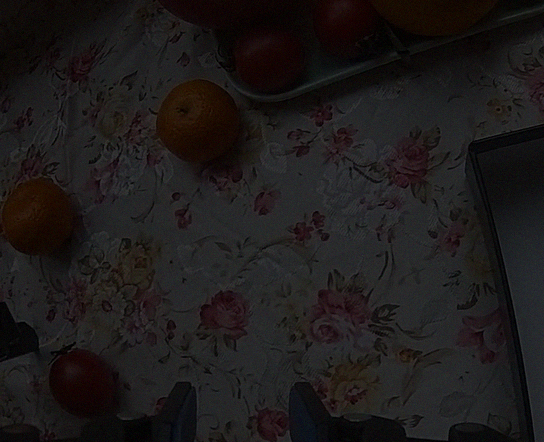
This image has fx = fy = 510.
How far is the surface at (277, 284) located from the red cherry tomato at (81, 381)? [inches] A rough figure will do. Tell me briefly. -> Around 4 inches.
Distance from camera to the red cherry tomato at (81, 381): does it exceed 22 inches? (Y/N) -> N
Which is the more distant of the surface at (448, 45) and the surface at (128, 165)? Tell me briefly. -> It's the surface at (128, 165).
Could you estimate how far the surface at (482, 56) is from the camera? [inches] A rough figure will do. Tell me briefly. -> About 9 inches from the camera.
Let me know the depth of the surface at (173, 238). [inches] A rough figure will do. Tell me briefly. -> Depth: 10 inches.
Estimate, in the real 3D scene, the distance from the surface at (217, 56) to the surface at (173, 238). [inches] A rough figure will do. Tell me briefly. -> About 4 inches.
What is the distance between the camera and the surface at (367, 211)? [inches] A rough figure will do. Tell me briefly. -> About 9 inches.
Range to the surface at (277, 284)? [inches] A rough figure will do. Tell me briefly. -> About 9 inches.
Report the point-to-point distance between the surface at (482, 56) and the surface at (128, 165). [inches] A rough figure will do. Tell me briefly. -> It's about 8 inches.
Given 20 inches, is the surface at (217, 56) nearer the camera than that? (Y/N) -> Y
